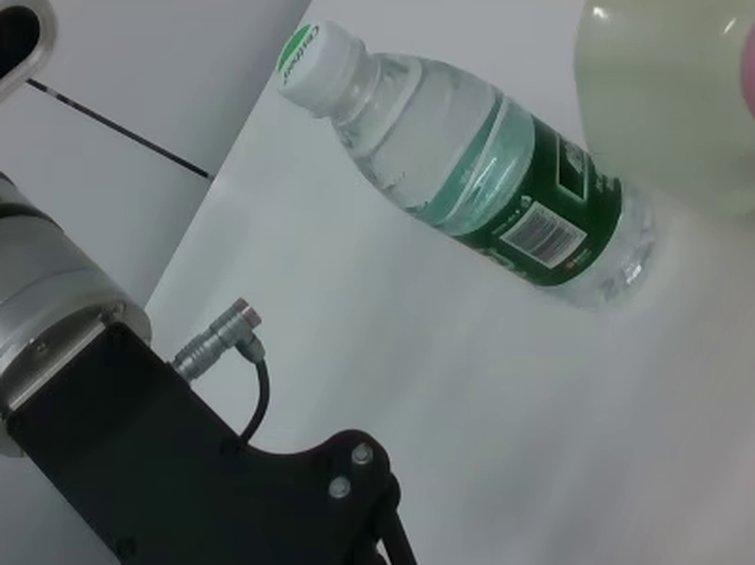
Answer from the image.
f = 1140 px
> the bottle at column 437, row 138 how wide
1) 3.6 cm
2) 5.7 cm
2) 5.7 cm
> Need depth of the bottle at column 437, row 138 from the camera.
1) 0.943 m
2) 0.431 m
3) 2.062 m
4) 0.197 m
2) 0.431 m
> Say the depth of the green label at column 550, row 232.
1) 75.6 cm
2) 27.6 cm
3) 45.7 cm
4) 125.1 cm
3) 45.7 cm
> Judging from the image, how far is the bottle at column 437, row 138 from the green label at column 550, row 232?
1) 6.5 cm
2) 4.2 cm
1) 6.5 cm
